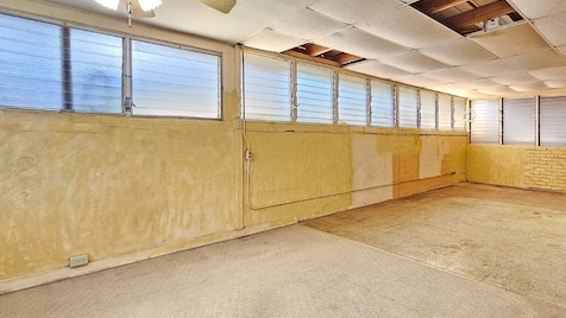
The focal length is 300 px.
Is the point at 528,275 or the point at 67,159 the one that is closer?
the point at 528,275

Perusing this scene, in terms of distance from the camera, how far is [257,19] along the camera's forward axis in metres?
3.05

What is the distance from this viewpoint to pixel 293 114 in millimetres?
4547

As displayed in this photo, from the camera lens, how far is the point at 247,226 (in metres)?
4.11

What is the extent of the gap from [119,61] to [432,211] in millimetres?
4896

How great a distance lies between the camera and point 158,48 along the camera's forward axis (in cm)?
348

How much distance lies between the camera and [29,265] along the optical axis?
2888 mm

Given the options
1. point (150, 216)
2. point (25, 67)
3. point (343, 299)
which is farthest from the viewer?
point (150, 216)

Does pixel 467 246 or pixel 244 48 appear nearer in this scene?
pixel 467 246

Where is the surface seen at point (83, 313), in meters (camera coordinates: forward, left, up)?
(2.43, 1.42, -1.12)

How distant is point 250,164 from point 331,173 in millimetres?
1524

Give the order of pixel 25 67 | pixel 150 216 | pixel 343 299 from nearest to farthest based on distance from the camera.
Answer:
1. pixel 343 299
2. pixel 25 67
3. pixel 150 216

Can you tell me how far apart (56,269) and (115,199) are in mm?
725

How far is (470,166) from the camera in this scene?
7.86 meters

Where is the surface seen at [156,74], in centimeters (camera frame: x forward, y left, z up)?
(348, 138, 95)

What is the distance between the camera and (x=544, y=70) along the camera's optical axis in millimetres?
4544

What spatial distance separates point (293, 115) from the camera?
14.9ft

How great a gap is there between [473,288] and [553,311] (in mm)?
520

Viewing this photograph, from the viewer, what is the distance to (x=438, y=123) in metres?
7.14

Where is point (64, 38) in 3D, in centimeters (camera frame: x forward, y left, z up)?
(300, 199, 113)

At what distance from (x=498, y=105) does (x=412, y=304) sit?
7326 mm

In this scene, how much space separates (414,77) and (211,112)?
153 inches

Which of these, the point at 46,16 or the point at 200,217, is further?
the point at 200,217
